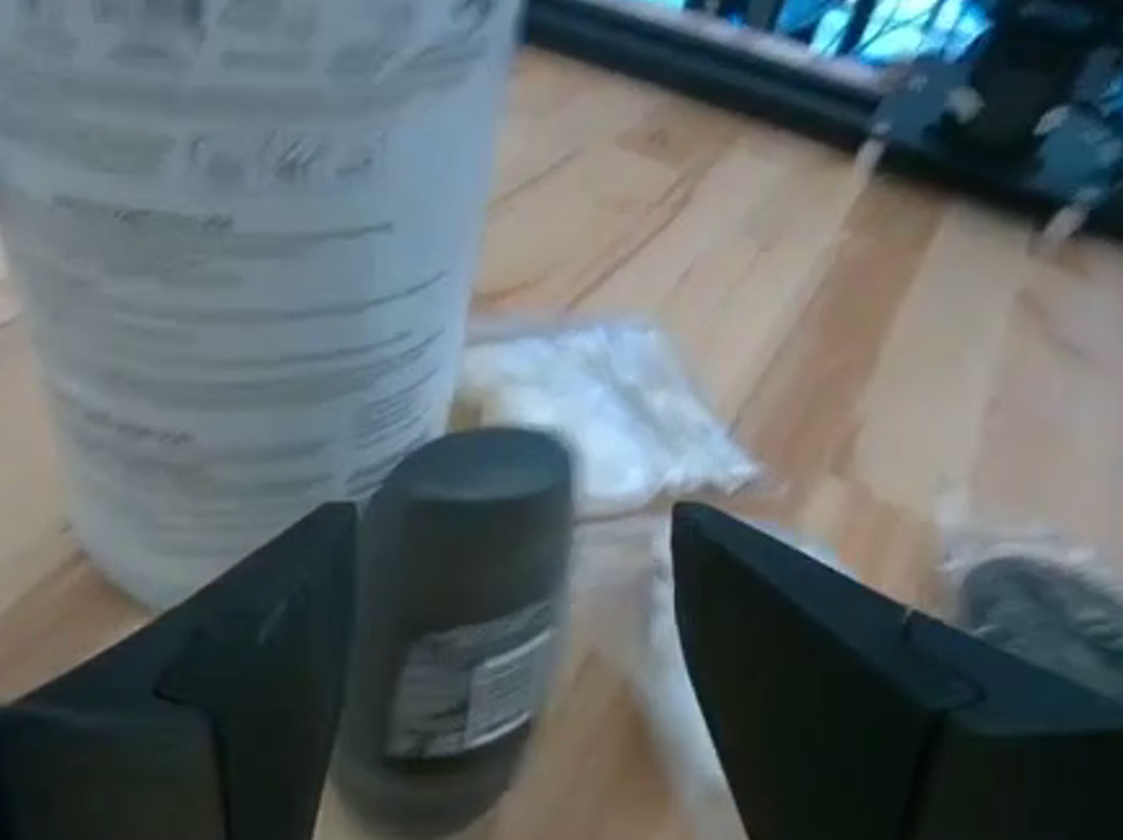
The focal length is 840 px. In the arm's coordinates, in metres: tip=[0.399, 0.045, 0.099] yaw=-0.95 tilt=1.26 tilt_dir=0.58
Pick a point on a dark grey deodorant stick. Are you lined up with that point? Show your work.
Dark grey deodorant stick: pixel (465, 527)
Where the gripper would land, going straight down: (489, 693)
Error right in the image ≈ -0.007 m
Error up in the image ≈ 0.005 m
Image right, in the arm's axes = (cos(yaw), sin(yaw)) = (cos(-0.95), sin(-0.95)) = (0.582, -0.813)
Image up, in the arm's axes = (-sin(yaw), cos(yaw)) = (0.813, 0.582)
Move = error right · image right + error up · image up = -0.007 · (0.582, -0.813) + 0.005 · (0.813, 0.582) = (0.000, 0.009) m
Target = tip + move = (0.399, 0.045) + (0.000, 0.009) = (0.399, 0.054) m
Distance to move = √(0.000² + 0.009²) = 0.009 m
Lined up (within 0.02 m)? 0.009 < 0.02, so yes
